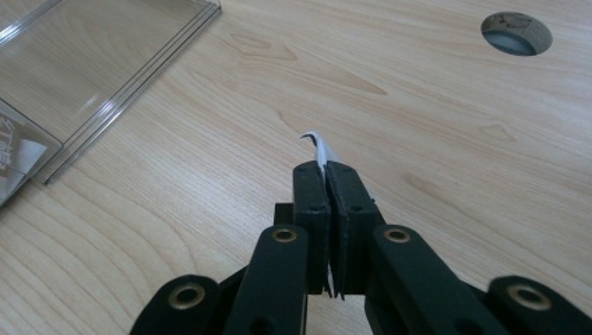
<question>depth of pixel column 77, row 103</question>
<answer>8.6 inches</answer>
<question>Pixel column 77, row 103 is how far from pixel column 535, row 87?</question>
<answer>12.7 inches</answer>
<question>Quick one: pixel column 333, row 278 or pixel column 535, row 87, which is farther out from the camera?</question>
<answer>pixel column 535, row 87</answer>
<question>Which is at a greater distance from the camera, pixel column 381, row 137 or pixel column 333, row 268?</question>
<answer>pixel column 381, row 137</answer>
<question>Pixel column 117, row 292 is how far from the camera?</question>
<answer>6.2 inches</answer>
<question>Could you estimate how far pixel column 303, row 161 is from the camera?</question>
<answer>7.4 inches</answer>
